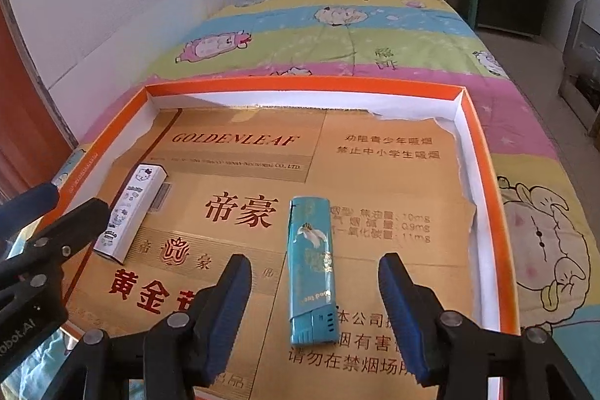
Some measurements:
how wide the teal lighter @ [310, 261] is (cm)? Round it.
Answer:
roughly 2 cm
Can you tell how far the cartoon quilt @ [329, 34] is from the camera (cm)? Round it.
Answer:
Approximately 37 cm.
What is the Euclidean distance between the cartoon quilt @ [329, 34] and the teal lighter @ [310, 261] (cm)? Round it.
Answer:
The distance is about 33 cm.
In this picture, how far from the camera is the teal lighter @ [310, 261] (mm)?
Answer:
146 mm from the camera.
